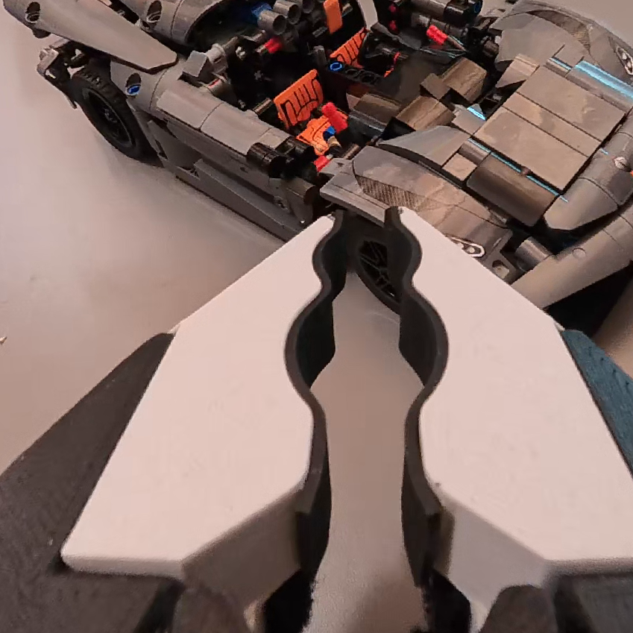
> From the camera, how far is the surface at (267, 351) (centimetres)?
~9.3 cm
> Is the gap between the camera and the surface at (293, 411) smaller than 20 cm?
yes
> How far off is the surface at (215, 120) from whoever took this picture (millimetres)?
~210 mm
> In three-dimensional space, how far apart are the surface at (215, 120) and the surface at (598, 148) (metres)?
~0.128 m
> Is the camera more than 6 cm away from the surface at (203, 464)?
yes
